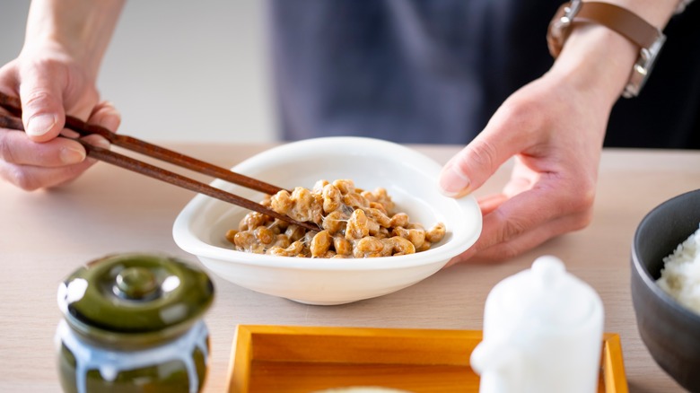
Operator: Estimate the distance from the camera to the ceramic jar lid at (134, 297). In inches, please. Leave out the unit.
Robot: 17.5
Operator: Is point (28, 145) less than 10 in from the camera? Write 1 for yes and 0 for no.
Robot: 0
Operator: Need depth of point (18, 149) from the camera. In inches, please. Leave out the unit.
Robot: 23.9
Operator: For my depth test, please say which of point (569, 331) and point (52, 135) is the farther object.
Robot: point (52, 135)
